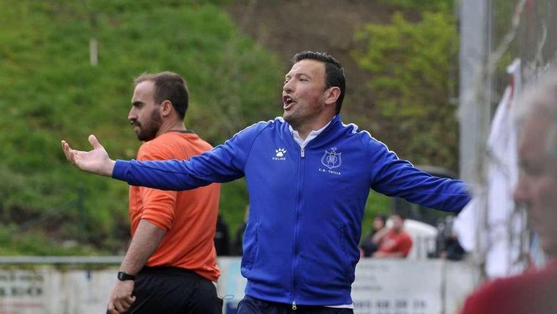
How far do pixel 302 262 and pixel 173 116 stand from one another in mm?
1766

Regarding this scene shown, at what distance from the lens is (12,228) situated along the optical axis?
2323cm

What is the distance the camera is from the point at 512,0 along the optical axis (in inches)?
145

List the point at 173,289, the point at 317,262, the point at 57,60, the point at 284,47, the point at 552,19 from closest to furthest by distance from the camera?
the point at 552,19
the point at 317,262
the point at 173,289
the point at 57,60
the point at 284,47

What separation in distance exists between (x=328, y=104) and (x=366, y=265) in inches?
351

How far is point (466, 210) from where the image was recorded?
9.17ft

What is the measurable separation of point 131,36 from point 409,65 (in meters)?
7.83

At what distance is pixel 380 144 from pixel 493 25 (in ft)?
4.81

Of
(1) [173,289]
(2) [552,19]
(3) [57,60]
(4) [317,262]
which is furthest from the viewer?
(3) [57,60]

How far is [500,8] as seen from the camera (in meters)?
3.97

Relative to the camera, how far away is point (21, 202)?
24438mm

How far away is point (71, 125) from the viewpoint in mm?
26266

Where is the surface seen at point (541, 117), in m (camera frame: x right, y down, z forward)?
(0.56, -0.08, 2.26)

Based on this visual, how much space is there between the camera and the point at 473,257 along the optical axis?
8.07 feet

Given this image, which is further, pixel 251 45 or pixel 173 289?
pixel 251 45

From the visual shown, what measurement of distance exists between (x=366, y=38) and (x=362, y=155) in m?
27.8

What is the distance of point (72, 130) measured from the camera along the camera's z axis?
26141 millimetres

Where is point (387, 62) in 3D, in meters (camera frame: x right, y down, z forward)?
(3.18, -2.77, 31.27)

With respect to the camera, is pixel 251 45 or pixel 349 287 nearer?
pixel 349 287

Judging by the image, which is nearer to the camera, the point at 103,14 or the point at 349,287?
the point at 349,287

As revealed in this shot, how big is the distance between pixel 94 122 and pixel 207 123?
9.35ft

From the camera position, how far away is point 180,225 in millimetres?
6344

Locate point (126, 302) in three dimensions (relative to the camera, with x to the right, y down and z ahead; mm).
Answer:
(-872, 834, 6105)
